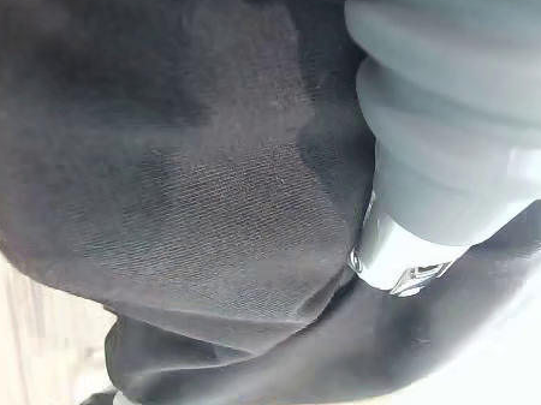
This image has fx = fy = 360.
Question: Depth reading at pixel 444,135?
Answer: About 2.9 inches

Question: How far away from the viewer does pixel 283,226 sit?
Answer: About 3.8 inches

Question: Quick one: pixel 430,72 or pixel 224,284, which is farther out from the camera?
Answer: Pixel 224,284

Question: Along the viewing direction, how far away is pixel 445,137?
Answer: About 2.9 inches

